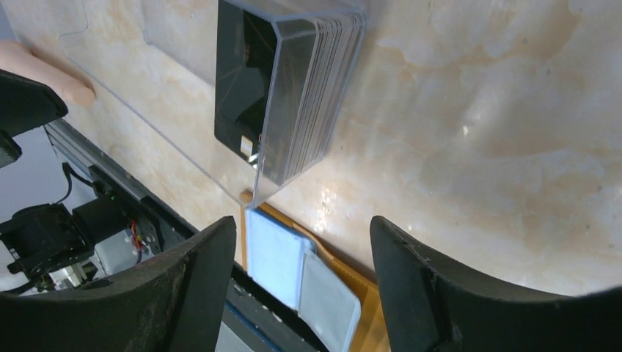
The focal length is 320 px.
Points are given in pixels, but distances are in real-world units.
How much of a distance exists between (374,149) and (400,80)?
4.1 cm

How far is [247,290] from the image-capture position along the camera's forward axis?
1.206 feet

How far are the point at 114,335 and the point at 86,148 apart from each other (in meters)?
0.601

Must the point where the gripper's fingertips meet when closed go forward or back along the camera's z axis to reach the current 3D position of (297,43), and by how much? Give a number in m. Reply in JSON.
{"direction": "back", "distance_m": 0.034}

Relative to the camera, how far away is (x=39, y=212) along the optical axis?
0.412 m

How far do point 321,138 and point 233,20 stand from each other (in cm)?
7.5

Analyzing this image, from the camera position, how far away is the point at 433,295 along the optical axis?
0.075 m

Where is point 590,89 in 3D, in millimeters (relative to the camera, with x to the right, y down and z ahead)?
(97, -31, 109)

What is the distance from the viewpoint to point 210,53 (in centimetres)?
22.4

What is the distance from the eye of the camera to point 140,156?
39.2 cm

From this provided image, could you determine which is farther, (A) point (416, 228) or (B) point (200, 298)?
(A) point (416, 228)

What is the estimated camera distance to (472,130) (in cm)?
13.9

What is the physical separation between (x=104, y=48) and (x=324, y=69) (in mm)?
299

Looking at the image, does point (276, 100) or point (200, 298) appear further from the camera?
point (276, 100)

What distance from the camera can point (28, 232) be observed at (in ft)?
1.302

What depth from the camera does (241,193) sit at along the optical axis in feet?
0.916

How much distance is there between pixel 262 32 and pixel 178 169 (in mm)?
247

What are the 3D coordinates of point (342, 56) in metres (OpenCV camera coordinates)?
(0.015, -0.056, 0.147)

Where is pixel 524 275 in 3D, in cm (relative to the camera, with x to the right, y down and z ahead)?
(10.4, 4.7, 15.2)

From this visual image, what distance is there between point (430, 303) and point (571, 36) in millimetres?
102

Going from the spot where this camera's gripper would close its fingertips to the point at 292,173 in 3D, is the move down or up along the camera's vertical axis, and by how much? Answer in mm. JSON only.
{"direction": "up", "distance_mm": 23}

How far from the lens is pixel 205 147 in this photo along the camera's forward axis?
0.935 feet

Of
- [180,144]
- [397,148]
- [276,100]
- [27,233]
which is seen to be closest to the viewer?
[276,100]

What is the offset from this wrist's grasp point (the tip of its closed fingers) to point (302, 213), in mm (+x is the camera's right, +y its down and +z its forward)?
(-3, 6, 90)

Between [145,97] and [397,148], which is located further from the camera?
[145,97]

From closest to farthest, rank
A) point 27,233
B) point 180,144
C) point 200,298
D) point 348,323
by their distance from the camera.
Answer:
point 200,298 < point 348,323 < point 180,144 < point 27,233

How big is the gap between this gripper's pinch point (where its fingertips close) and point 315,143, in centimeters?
4.9
